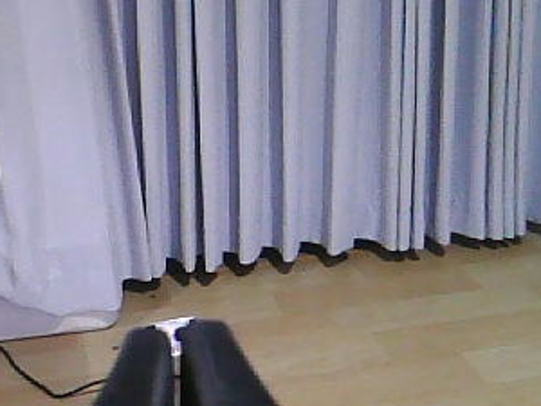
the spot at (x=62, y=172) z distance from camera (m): 1.93
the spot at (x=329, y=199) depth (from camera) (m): 2.31
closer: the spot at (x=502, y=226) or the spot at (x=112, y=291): spot at (x=112, y=291)
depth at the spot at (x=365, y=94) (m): 2.25
